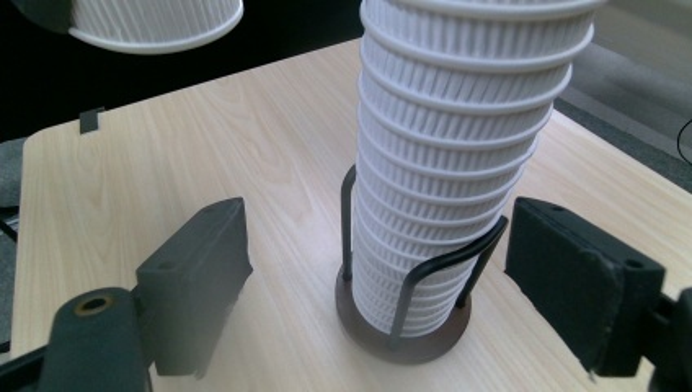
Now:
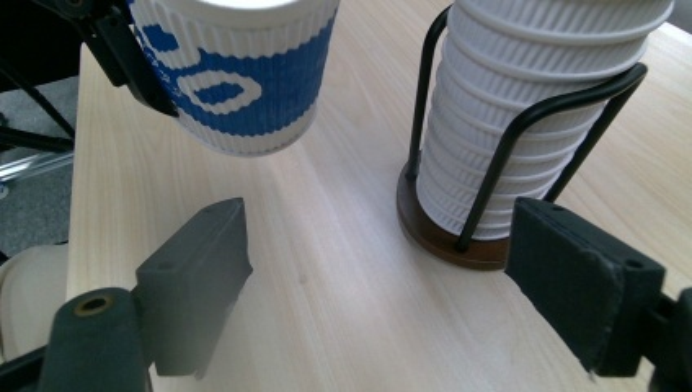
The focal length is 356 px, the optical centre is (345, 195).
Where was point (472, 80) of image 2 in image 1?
[376, 235]
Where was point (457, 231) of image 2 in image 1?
[388, 331]
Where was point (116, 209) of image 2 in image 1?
hidden
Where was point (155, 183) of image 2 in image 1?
hidden
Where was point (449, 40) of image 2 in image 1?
[358, 197]
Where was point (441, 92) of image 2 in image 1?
[357, 231]
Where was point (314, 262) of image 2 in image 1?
[261, 370]
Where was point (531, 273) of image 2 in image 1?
on the gripper
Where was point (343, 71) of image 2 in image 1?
[285, 166]
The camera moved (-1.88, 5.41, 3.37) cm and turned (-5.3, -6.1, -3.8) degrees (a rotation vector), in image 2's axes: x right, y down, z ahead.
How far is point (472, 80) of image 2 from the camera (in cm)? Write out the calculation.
Match in image 1: (376, 235)
Lens distortion: small
Corrected for the turn = (376, 235) rotated by (5.3, 6.1, 3.8) degrees = (413, 205)
Parallax in y = 205 − 80 = 125 px
Pixels from centre = 205 − 195 = 10 px
Depth = (focal length × move down − pixels from centre × move ahead) ÷ parallax = (356 × 5.41 − 10 × 3.37) ÷ 125 = (1925.96 − 33.7) ÷ 125 = 1892.26 ÷ 125 = 15.1 cm
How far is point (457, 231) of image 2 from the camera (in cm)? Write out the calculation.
Match in image 1: (388, 331)
Lens distortion: small
Corrected for the turn = (388, 331) rotated by (5.3, 6.1, 3.8) degrees = (417, 300)
Parallax in y = 300 − 231 = 69 px
Pixels from centre = 300 − 195 = 105 px
Depth = (focal length × move down − pixels from centre × move ahead) ÷ parallax = (356 × 5.41 − 105 × 3.37) ÷ 69 = (1925.96 − 353.85) ÷ 69 = 1572.11 ÷ 69 = 22.8 cm
